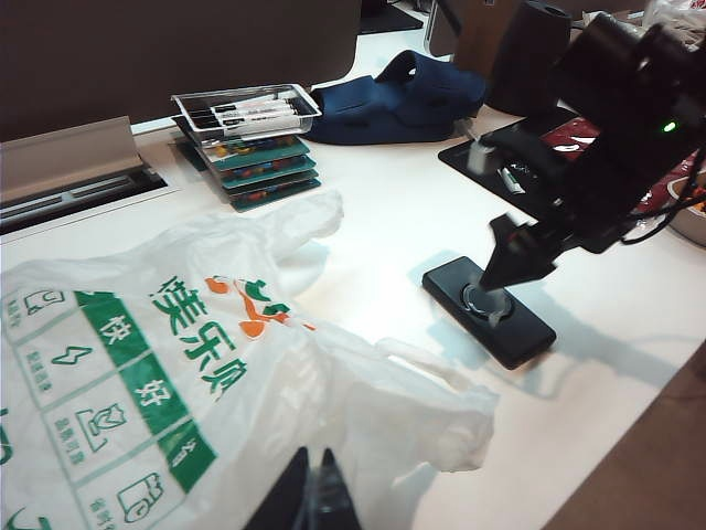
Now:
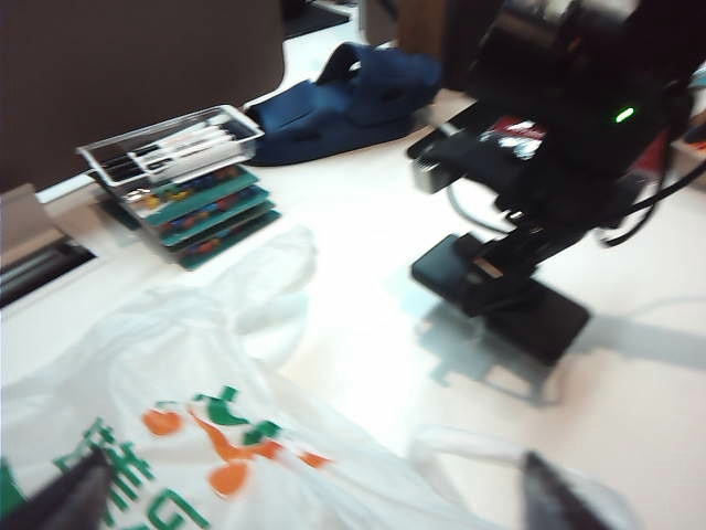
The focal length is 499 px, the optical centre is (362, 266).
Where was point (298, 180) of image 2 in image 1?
[342, 159]
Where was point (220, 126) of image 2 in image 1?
[287, 100]
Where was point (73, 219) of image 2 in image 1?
[153, 152]
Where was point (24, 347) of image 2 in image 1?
[104, 240]
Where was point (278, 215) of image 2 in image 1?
[318, 184]
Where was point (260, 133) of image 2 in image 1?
[319, 113]
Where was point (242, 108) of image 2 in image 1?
[308, 89]
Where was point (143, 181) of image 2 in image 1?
[218, 133]
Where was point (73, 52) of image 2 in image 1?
[183, 17]
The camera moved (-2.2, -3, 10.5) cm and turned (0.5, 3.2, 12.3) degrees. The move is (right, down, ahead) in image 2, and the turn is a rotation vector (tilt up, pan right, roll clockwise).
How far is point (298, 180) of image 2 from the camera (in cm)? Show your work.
Match in image 1: (342, 159)
Lens distortion: small
With the camera's turn undone = (342, 159) rotated by (-0.5, -3.2, -12.3) degrees = (292, 173)
Parallax in y = 173 - 180 = -7 px, too small to triangulate
Estimated depth ≈ 64.3 cm
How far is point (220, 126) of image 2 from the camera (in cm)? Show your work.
Match in image 1: (287, 100)
Lens distortion: small
With the camera's turn undone = (287, 100) rotated by (-0.5, -3.2, -12.3) degrees = (225, 126)
Parallax in x = 225 - 220 = 5 px, too small to triangulate
Estimated depth ≈ 59.5 cm
